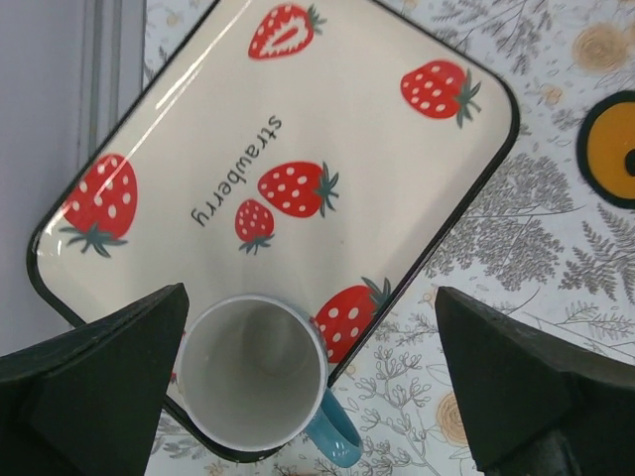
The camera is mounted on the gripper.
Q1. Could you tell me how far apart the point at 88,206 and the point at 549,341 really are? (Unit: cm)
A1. Roughly 36.2 cm.

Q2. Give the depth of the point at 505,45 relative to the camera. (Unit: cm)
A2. Maybe 34.2 cm.

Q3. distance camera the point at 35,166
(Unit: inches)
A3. 14.2 in or so.

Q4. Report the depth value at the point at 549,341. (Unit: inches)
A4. 3.7 in, roughly.

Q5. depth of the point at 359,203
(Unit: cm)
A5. Depth: 33.6 cm.

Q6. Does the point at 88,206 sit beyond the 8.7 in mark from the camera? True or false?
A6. true

